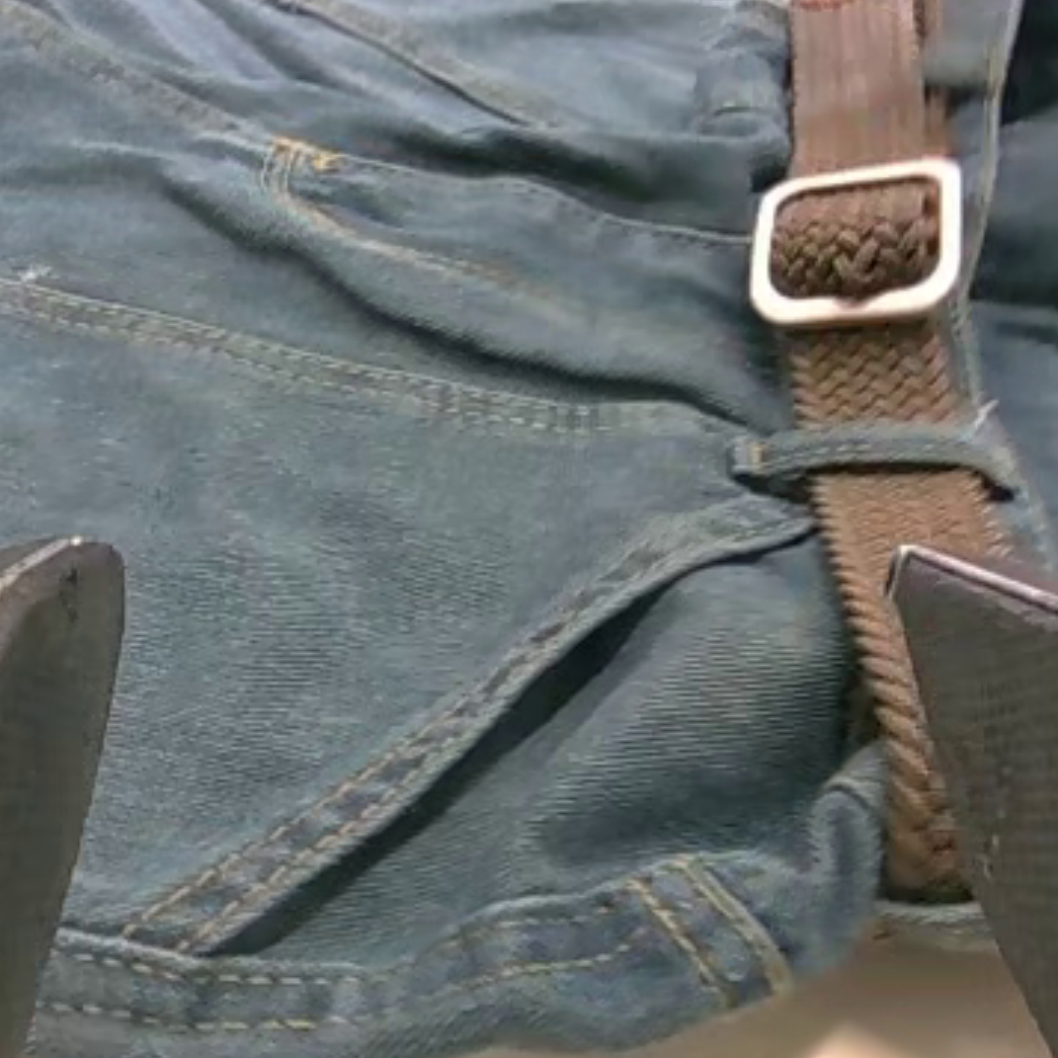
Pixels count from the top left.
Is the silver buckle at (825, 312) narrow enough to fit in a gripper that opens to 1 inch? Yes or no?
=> no
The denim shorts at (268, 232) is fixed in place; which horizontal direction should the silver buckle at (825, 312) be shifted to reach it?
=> left
